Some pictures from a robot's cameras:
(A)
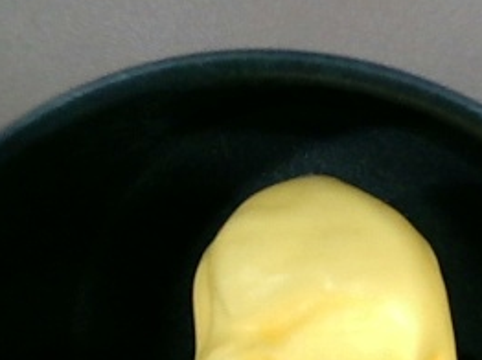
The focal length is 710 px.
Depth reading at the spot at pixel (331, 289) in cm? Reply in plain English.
Depth: 12.3 centimeters.
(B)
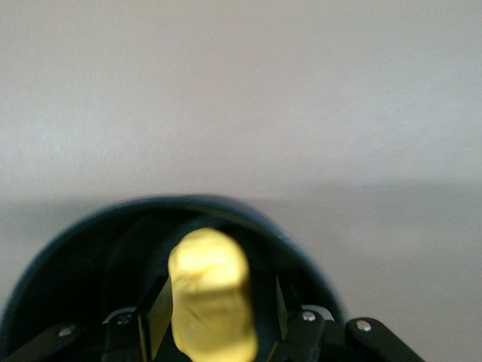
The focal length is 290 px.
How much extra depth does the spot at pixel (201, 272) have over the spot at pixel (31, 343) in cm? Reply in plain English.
The spot at pixel (201, 272) is farther by 6.6 centimeters.
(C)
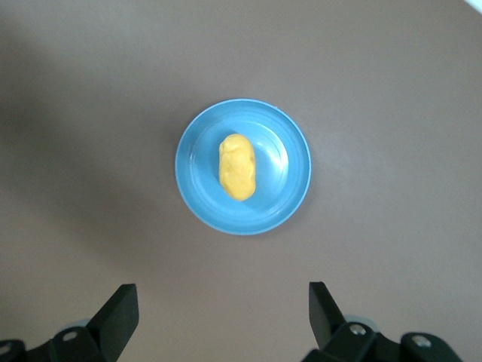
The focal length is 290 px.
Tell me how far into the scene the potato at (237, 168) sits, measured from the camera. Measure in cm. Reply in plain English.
Close to 38.7 centimeters.
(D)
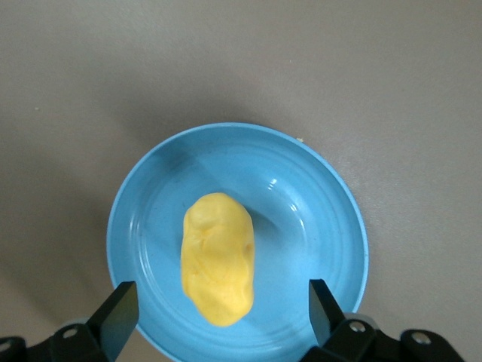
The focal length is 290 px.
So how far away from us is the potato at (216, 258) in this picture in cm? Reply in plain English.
Approximately 18.4 centimeters.
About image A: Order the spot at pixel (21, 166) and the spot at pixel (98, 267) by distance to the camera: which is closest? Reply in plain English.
Should be the spot at pixel (21, 166).
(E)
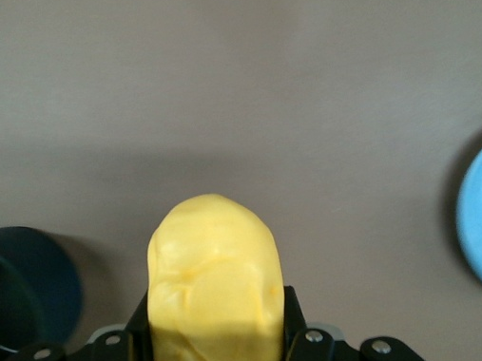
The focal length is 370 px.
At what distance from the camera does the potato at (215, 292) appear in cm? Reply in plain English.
About 12.1 centimeters from the camera.
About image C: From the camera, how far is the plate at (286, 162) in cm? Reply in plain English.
Looks like 42.7 centimeters.
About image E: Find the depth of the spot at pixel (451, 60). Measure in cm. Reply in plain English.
It's roughly 35.4 centimeters from the lens.
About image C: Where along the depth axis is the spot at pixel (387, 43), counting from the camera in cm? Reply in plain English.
I'd estimate 40.1 centimeters.
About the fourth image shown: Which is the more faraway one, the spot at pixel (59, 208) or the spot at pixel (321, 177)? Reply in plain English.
Looks like the spot at pixel (59, 208).
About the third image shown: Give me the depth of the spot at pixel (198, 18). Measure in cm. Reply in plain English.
The spot at pixel (198, 18) sits about 41.7 centimeters away.
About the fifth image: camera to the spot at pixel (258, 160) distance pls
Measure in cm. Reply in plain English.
38.6 centimeters from the camera.
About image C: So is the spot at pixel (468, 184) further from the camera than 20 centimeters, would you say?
Yes.
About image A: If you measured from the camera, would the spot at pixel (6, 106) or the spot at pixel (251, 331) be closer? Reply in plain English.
Going with the spot at pixel (251, 331).
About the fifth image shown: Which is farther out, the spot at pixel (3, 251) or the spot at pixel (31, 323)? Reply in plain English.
The more distant is the spot at pixel (31, 323).
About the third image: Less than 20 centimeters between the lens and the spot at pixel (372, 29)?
No.
